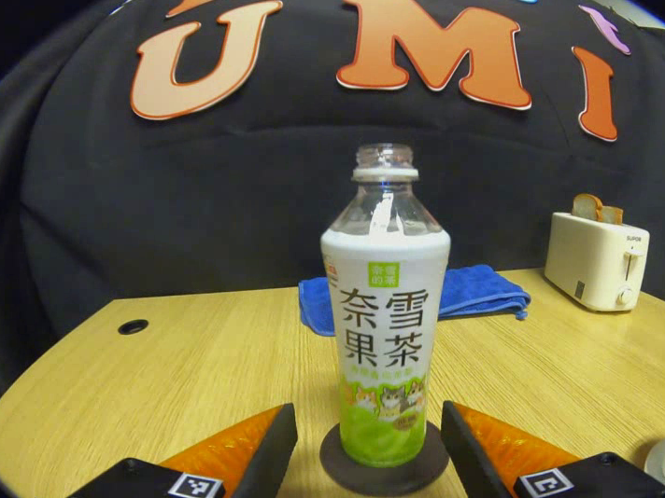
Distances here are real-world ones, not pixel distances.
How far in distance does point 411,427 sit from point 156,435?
215mm

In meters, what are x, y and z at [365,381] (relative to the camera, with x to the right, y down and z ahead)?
(0.015, 0.071, 0.127)

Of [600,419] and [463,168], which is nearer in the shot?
[600,419]

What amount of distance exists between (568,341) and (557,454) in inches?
11.94

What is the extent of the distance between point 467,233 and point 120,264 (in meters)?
0.700

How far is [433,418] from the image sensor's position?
7.56 inches

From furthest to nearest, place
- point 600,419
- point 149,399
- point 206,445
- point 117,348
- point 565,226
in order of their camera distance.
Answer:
point 565,226
point 117,348
point 149,399
point 600,419
point 206,445

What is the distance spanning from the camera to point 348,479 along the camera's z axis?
0.434ft

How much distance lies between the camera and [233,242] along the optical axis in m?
0.515

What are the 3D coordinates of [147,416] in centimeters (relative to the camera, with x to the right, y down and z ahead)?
(-18.3, 16.6, 19.8)

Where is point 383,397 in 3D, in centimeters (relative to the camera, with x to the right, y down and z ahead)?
(2.4, 8.1, 12.6)

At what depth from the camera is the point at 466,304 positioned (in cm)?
36.2

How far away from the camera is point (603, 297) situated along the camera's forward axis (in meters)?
0.314

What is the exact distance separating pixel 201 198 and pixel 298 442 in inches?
18.05

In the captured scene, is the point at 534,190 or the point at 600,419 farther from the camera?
the point at 534,190

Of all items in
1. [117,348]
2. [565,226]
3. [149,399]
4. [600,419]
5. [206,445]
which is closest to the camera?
[206,445]

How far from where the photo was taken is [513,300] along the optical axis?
14.26 inches

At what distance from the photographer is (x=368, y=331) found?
0.119 meters

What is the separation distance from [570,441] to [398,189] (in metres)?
0.248

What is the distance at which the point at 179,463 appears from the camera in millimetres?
73

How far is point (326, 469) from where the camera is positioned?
0.482 feet

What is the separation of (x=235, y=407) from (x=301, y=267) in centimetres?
33.4

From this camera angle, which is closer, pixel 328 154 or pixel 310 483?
pixel 310 483
